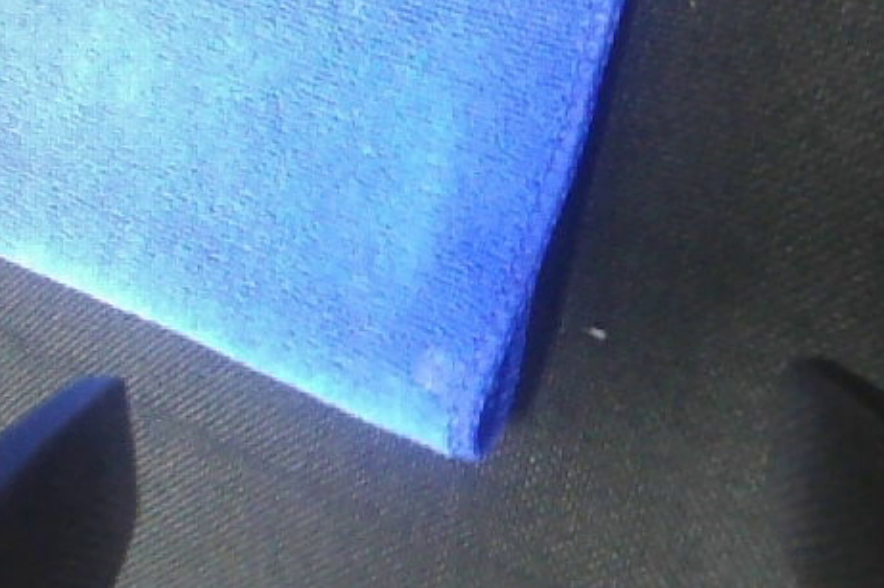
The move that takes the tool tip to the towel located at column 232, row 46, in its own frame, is 37 millimeters to the left, 34 millimeters up and 72 millimeters forward.
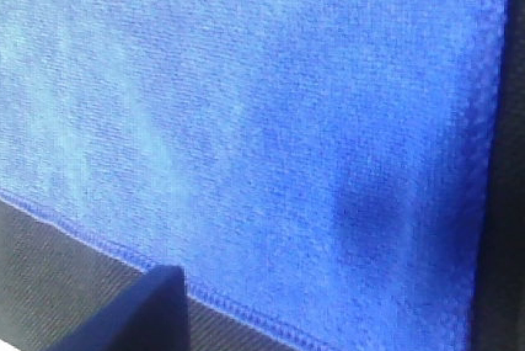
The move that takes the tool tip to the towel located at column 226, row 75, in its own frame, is 29 millimeters to the left, 35 millimeters up and 46 millimeters forward.
